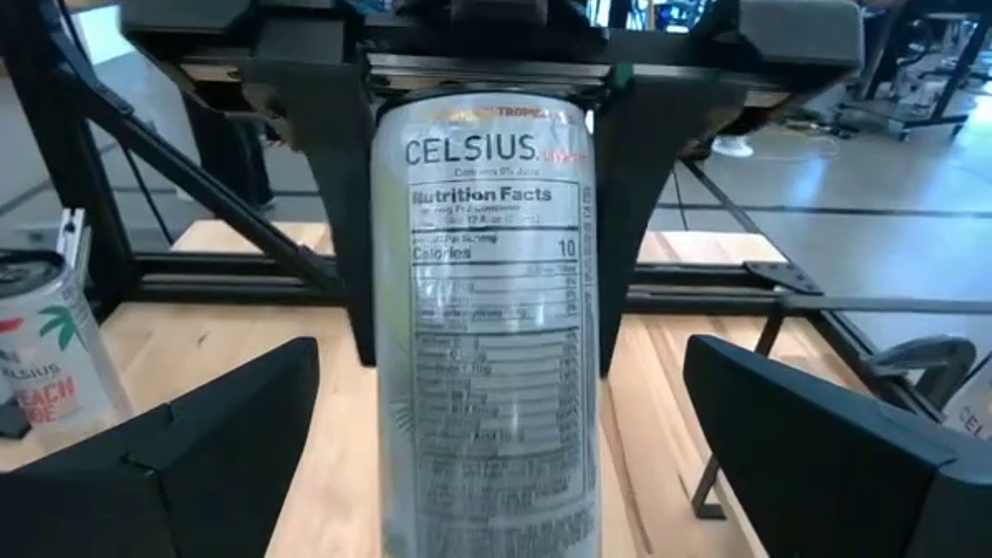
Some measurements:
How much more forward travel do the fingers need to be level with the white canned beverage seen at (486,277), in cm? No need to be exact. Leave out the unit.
1
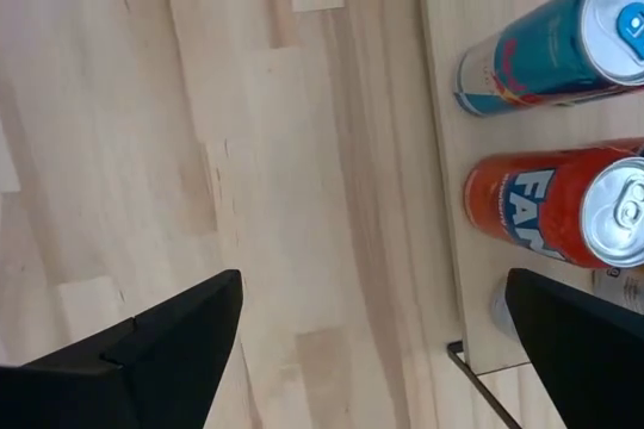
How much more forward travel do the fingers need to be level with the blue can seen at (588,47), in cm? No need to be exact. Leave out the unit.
8
